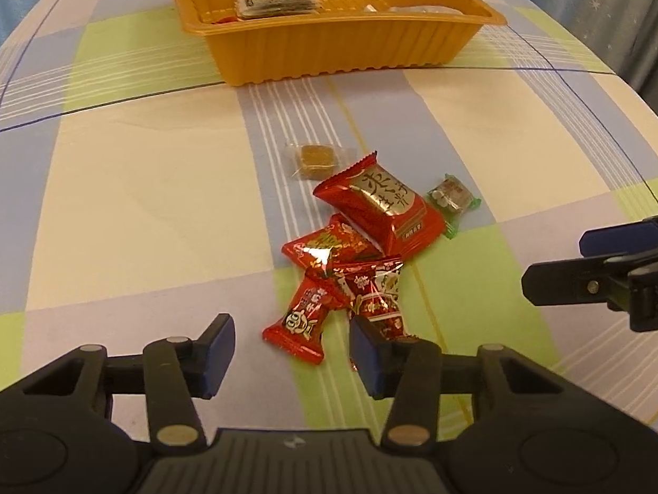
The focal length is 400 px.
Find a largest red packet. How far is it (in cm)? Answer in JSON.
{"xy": [384, 208], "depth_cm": 20.1}
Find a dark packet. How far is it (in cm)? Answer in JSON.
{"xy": [275, 1], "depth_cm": 34.9}
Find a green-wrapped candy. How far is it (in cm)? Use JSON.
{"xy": [452, 201], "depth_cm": 22.5}
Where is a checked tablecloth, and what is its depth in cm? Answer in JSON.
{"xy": [118, 208], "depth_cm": 22.9}
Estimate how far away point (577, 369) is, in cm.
17.8
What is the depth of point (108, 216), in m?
0.225
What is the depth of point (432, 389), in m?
0.074
